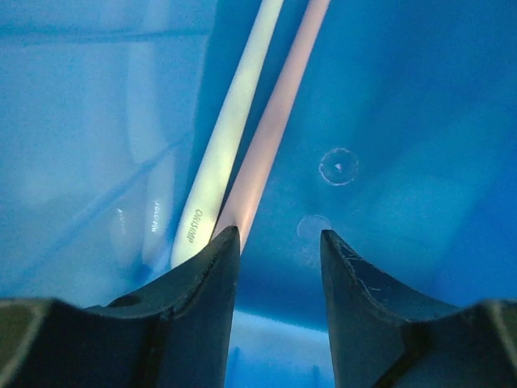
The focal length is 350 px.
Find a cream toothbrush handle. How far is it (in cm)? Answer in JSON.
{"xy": [205, 198], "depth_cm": 15.1}
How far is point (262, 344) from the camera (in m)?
0.185
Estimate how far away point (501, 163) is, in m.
0.154
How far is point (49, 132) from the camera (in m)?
0.140
